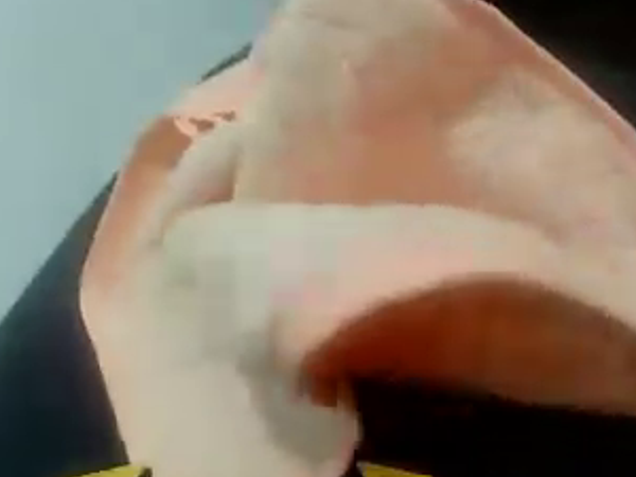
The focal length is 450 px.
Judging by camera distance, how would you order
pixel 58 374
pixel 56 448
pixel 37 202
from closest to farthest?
pixel 56 448
pixel 58 374
pixel 37 202

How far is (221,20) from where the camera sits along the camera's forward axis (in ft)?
2.666

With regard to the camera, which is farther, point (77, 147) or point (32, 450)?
point (77, 147)

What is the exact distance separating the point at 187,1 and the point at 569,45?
2.383 feet

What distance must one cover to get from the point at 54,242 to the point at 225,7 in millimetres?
590

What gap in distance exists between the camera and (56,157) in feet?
1.788

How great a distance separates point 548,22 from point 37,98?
24.18 inches

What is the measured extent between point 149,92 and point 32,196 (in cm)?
26.7

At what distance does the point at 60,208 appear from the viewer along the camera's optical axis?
54.9 cm

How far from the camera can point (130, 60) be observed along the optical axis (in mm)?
647

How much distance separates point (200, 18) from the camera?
2.529 feet

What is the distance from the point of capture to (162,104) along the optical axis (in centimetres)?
69.6

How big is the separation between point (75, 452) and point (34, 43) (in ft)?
1.917

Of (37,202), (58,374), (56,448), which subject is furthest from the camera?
(37,202)

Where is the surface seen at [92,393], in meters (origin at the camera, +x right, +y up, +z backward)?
(-0.133, -0.093, -0.233)

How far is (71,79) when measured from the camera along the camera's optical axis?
56.4 cm

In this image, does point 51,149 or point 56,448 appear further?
point 51,149

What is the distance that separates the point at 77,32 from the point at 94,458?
63.3cm

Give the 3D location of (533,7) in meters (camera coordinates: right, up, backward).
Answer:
(0.180, 0.186, -0.298)

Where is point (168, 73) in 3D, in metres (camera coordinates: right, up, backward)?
(-0.249, 0.291, -0.710)

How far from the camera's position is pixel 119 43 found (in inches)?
24.88

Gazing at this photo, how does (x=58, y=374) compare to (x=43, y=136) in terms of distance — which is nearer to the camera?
(x=58, y=374)

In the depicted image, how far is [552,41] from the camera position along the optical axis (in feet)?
0.812
